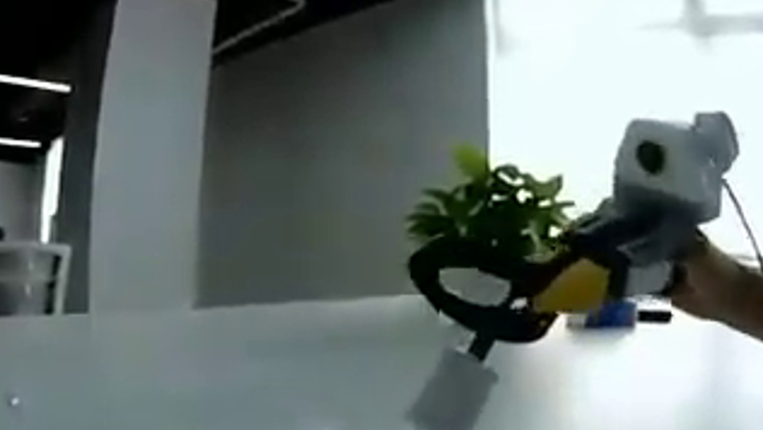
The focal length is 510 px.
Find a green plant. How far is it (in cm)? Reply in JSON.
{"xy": [503, 206], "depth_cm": 101.3}
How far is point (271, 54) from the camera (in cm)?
357.8
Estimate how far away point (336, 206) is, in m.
3.117
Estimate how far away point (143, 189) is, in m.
2.776
